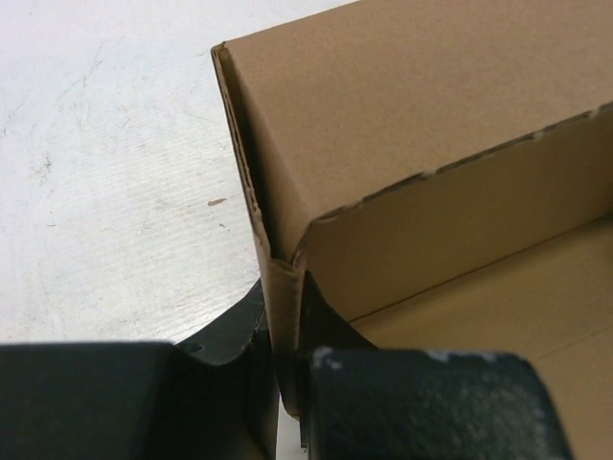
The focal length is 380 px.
Point x=510, y=327 or point x=109, y=172, which one's closer?

That would be point x=510, y=327.

What is the Euclidean distance between point x=206, y=201 and point x=510, y=327? Answer in inches.

Straight line: 8.0 inches.

Distance from camera to point x=33, y=21 minus distance to point x=396, y=339: what is it? Answer in inches.

Point x=33, y=21 sits 3.2 inches further back.

If I'm looking through this camera, how far away is point x=206, y=201? Answer in inches.

10.0 inches from the camera.

